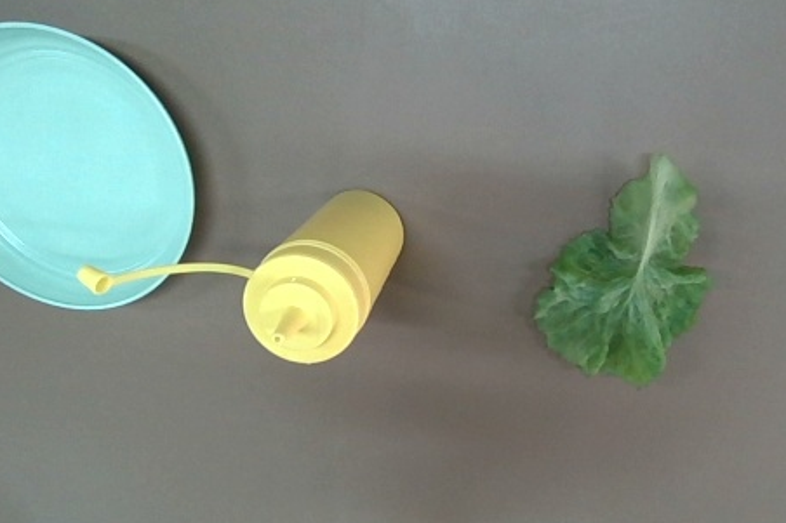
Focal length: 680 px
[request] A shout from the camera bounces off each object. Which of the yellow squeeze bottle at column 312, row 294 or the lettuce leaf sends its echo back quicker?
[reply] the yellow squeeze bottle
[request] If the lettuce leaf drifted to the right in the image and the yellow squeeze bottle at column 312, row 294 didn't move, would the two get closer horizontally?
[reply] no
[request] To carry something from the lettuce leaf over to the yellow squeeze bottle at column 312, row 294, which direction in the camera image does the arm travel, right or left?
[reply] left
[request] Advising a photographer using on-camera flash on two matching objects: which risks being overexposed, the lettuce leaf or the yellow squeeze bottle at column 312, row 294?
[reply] the yellow squeeze bottle
